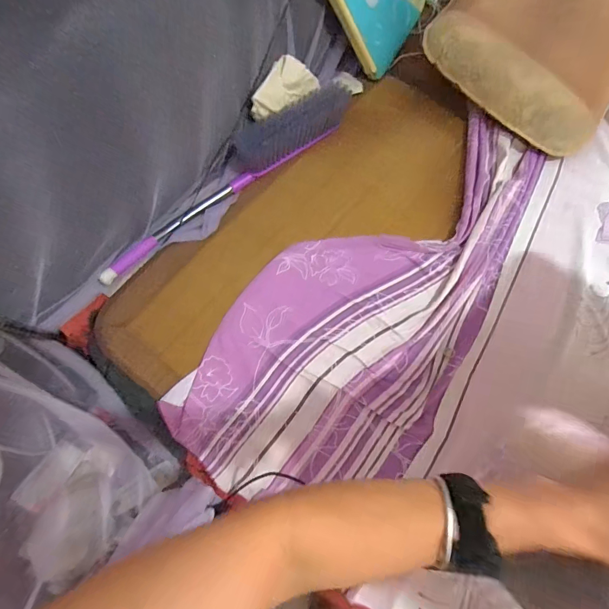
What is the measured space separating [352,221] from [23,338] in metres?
0.653

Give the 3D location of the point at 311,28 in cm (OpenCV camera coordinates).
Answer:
(1.4, -58.0, 81.2)

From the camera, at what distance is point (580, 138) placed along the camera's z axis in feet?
2.753

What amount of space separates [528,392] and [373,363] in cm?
29.7

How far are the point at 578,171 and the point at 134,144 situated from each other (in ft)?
2.951

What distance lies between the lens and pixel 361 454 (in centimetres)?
70.4

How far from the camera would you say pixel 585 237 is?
80.2 centimetres

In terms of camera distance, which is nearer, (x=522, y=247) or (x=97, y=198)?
(x=97, y=198)

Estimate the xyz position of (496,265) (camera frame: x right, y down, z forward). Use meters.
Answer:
(0.389, -0.080, 0.785)

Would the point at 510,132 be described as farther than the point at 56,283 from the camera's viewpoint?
Yes

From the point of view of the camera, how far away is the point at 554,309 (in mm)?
767

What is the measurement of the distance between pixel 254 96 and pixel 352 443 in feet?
2.267

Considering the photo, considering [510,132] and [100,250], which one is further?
[510,132]

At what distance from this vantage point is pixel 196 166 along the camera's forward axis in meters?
0.766

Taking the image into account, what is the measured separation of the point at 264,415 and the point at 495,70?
0.835m

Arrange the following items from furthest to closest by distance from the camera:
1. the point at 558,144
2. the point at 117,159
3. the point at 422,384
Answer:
the point at 558,144, the point at 422,384, the point at 117,159

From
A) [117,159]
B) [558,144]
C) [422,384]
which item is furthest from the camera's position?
[558,144]

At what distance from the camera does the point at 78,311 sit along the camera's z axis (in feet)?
2.420

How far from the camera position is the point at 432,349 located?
75.4cm

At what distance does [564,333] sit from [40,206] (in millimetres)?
945

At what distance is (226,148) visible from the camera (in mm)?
784

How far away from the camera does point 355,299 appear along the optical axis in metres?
0.785

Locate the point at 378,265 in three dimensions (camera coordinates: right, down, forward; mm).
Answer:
(153, -81, 795)
